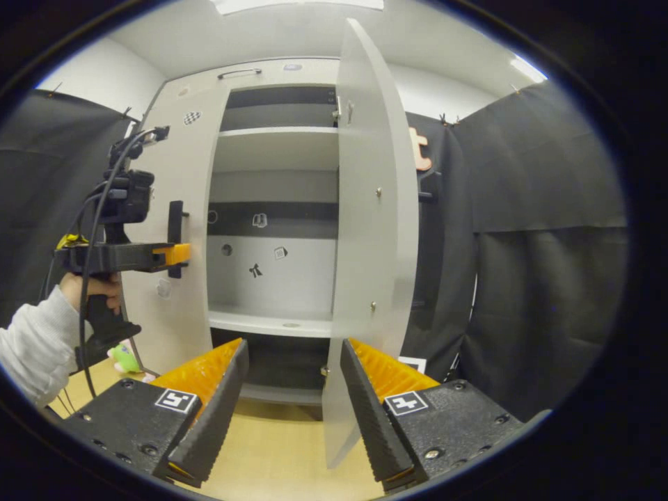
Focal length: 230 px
(1) Distance between the point at (x=257, y=182) and the point at (x=416, y=118) please
(in inches) Roughly is fine.
Solution: 38
(2) Give me the range from the camera to the point at (x=416, y=118). (in inches) Roughly is fine.
Solution: 37
(3) So how much further back is the point at (x=257, y=182) than the point at (x=254, y=136), then in inches? Roughly is fine.
Solution: 9
(4) Using depth, how far is the point at (x=268, y=381) from the point at (x=249, y=218) in inches? Roughly is fine.
Solution: 20
